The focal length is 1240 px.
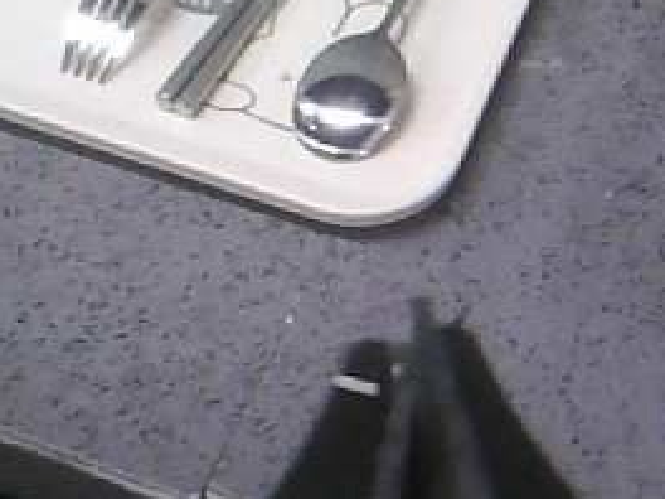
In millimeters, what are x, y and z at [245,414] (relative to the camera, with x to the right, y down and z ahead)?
(-24, 45, 350)

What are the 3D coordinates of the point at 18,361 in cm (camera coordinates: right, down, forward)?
(-8.7, 3.0, 35.9)

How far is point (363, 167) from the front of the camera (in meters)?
0.40

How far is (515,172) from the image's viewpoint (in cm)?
40.2

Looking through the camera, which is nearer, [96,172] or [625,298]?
[625,298]

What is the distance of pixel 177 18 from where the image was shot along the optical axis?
1.459 feet

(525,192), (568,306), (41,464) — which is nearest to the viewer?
(41,464)

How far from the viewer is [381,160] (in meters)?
0.40

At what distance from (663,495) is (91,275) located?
17.4cm

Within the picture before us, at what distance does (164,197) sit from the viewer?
15.65 inches

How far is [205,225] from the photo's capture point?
0.39m

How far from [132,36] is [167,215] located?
7.5 cm

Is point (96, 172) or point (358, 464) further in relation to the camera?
point (96, 172)

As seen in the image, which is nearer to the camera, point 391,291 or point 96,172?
point 391,291

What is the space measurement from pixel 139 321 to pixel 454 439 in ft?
0.93

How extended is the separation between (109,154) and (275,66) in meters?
0.07

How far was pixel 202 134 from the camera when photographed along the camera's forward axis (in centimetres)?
41.2

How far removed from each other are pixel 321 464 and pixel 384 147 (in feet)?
1.05

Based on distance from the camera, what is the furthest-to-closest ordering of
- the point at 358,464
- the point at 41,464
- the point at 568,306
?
the point at 568,306 > the point at 41,464 > the point at 358,464

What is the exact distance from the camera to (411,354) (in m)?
0.11

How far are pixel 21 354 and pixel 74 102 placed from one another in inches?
3.85

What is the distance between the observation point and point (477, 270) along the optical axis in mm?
380

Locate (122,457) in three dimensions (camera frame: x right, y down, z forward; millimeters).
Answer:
(-55, 54, 341)
